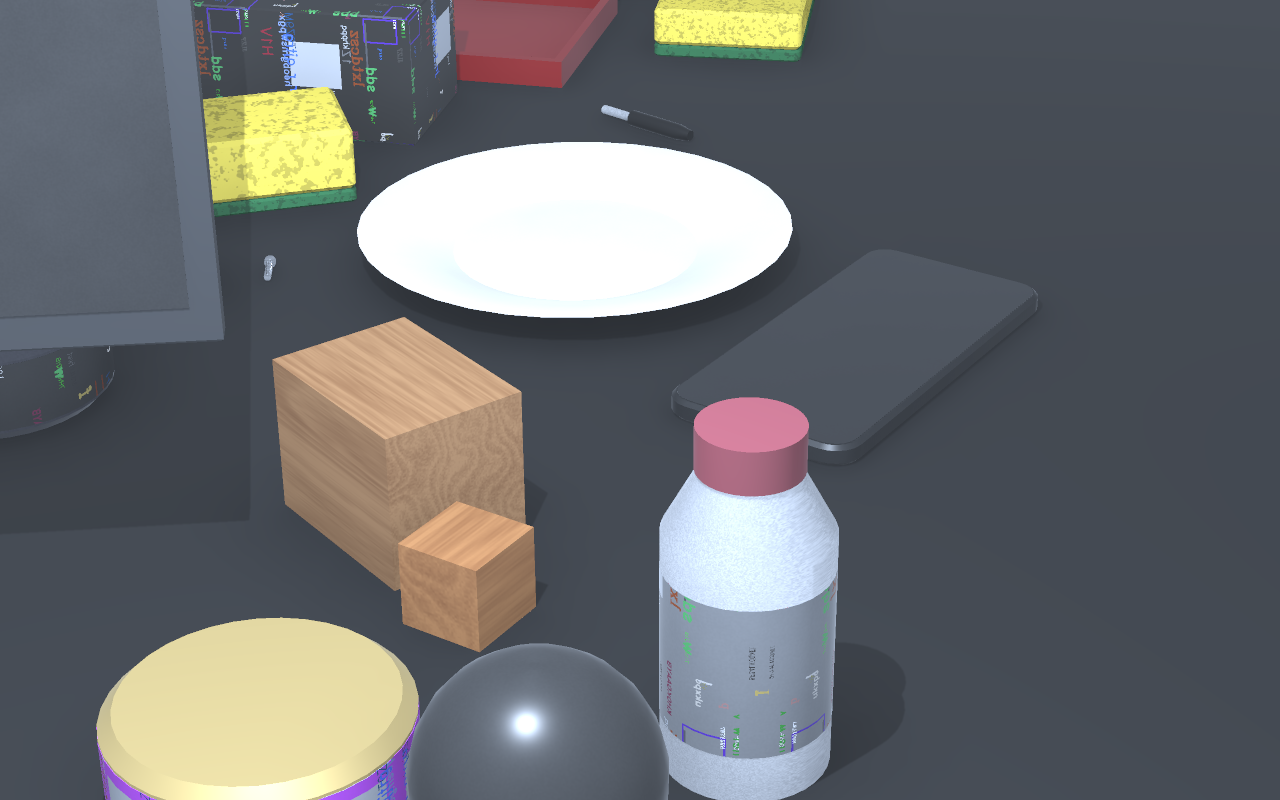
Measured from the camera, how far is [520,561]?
2.319 ft

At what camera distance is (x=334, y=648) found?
2.099 feet

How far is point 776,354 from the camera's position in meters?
0.855

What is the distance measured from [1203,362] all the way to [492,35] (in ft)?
1.507

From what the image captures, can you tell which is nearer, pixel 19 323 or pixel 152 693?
pixel 152 693

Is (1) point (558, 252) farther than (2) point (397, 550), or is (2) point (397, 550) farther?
(1) point (558, 252)

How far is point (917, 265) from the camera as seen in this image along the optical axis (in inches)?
36.33

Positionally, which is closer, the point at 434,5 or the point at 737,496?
the point at 737,496

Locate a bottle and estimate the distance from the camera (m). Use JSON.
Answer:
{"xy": [748, 608], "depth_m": 0.605}

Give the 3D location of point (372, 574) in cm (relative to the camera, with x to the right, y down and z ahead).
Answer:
(-8.5, 5.5, 73.9)

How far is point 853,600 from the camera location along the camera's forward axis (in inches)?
28.50

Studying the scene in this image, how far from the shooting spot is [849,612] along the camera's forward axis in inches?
28.27

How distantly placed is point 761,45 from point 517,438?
1.527 feet

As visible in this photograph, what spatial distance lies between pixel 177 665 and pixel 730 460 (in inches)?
6.43

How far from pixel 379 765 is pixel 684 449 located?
0.780 ft

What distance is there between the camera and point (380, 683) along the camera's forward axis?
62.5 centimetres

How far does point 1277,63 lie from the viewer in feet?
3.773

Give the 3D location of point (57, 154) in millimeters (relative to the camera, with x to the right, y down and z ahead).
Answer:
(-163, -69, 653)

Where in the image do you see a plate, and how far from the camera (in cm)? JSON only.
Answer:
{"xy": [574, 229], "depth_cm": 96.6}
